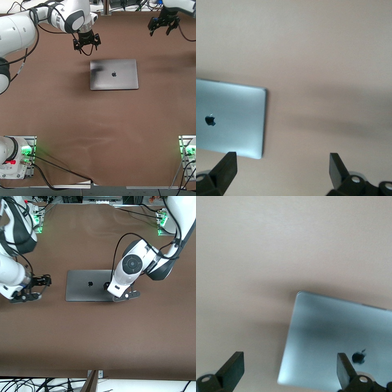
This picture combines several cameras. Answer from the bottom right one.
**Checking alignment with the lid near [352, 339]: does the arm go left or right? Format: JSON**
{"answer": "right"}

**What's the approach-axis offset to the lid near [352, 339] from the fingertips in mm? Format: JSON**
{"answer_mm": 154}

